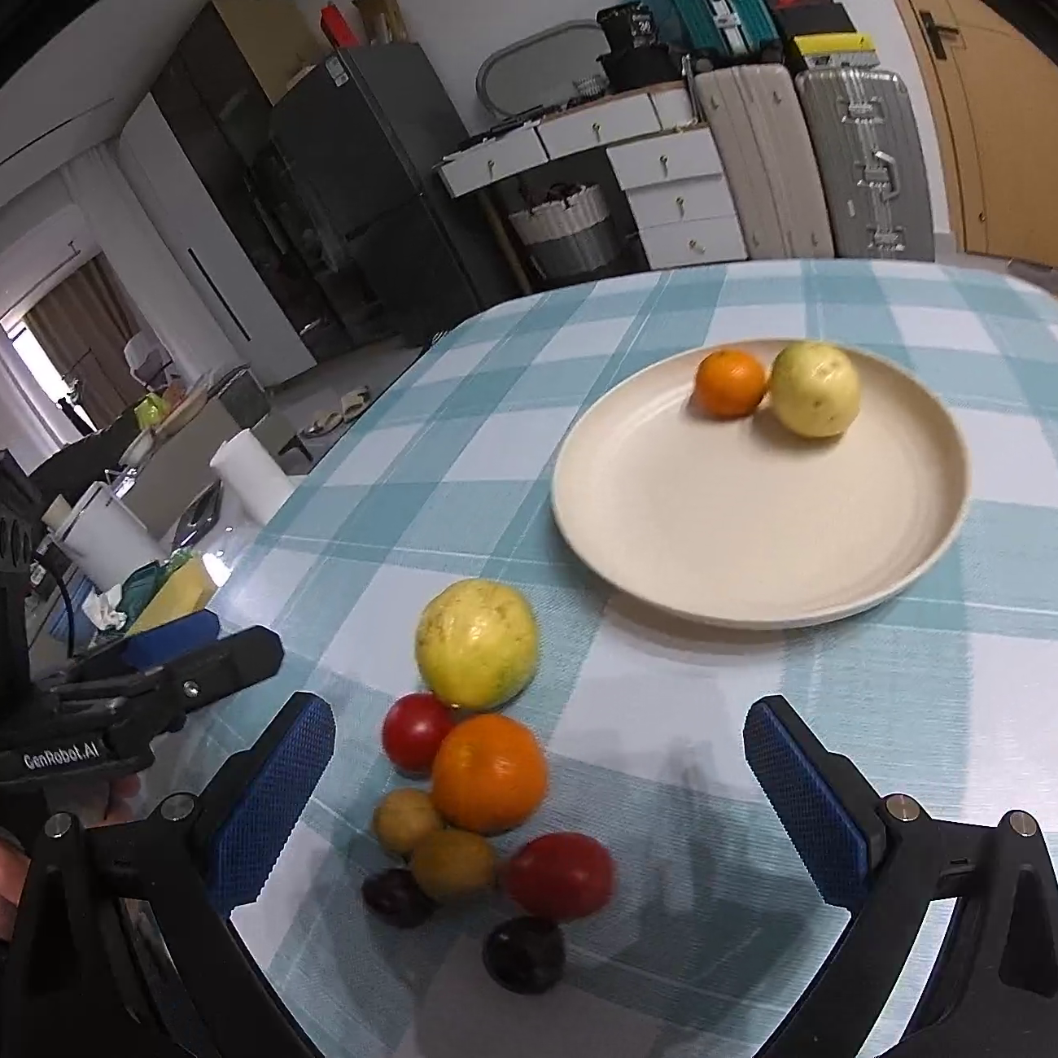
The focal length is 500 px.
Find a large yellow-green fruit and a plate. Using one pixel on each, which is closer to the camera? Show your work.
Large yellow-green fruit: pixel (476, 642), depth ≈ 17.0 cm
Plate: pixel (679, 554), depth ≈ 20.9 cm
Comparison: 17.0 < 20.9
Answer: large yellow-green fruit
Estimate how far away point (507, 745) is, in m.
0.15
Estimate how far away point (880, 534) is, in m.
0.17
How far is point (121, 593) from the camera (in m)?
0.53
